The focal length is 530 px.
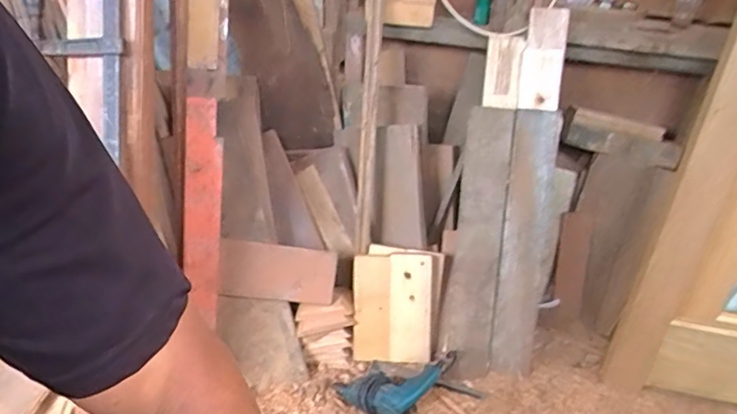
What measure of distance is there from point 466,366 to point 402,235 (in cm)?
39.5

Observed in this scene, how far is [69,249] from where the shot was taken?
0.24m

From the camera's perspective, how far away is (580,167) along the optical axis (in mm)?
1521

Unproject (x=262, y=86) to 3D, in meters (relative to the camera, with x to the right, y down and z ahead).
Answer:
(-0.308, -0.351, 1.541)

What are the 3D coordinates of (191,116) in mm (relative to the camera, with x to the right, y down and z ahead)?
(-381, -195, 1144)

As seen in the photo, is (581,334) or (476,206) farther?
(581,334)

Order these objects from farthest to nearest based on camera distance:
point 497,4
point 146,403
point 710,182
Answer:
point 497,4 > point 710,182 > point 146,403

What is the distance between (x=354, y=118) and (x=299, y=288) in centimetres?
50.5

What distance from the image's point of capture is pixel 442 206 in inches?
60.53

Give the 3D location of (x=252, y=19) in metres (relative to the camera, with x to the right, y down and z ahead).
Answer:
(-0.312, -0.503, 1.426)

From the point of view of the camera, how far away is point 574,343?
1431 mm

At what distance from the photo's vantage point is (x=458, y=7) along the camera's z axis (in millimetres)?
1457

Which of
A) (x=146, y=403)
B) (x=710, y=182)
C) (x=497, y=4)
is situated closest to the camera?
(x=146, y=403)

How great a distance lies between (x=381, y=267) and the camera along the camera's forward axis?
1383 millimetres

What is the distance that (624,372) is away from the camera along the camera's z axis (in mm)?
1329

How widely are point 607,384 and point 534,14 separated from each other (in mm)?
939

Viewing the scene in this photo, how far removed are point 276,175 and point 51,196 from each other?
1.35m

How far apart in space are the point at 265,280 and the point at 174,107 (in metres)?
0.48

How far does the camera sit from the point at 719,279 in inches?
51.49

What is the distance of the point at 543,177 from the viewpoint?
1252 millimetres

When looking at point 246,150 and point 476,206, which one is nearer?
point 476,206

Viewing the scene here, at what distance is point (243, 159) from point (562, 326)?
998 millimetres

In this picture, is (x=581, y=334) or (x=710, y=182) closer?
(x=710, y=182)
